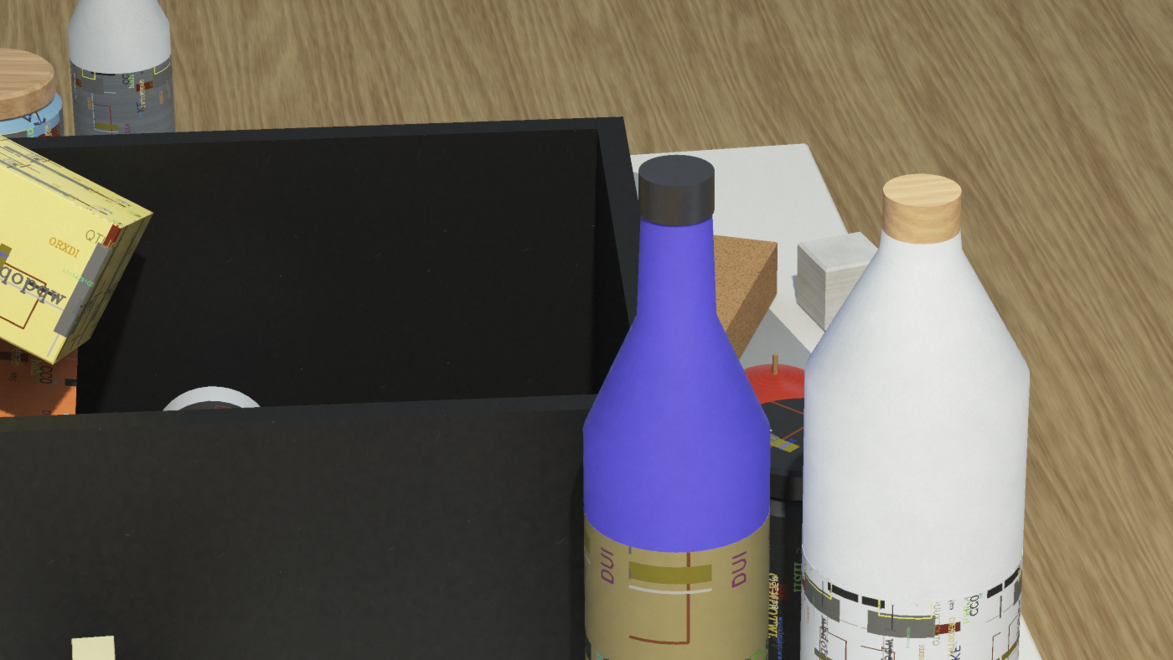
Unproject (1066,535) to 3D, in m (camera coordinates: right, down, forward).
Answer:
(0.397, 0.170, 3.531)

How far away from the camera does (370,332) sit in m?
2.074

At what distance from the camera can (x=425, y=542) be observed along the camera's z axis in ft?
5.905

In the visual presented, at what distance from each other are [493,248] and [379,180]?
0.217 feet

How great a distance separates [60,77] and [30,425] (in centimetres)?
267.8

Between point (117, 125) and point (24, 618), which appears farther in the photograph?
point (117, 125)

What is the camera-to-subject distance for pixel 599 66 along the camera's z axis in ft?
14.512

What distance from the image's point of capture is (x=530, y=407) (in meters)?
1.778

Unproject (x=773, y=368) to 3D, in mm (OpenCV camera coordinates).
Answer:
(89, 19, 2037)

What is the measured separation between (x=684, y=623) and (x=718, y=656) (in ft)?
0.074

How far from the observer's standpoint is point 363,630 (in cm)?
181.7

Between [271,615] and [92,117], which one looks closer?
[271,615]

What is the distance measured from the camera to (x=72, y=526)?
178.6 cm

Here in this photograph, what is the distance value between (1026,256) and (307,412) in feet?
7.529

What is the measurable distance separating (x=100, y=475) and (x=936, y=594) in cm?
35.9

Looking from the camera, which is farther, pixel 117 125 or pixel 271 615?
pixel 117 125

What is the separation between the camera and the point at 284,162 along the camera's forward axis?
2.031 m

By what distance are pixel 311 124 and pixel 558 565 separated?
252.2cm

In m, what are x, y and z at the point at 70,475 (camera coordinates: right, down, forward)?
(-0.214, 0.060, 1.775)

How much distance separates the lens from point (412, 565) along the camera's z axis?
1.804 m

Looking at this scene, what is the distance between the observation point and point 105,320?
6.765ft
